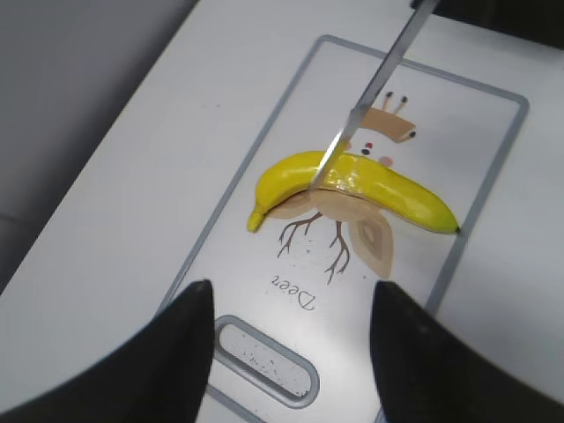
I want to know how far point (393,116) is from the camera. Answer: 399 millimetres
Which one's further back, point (179,400) or point (311,78)? Answer: point (311,78)
Need depth of point (361,248) from the camera. Answer: 380 millimetres
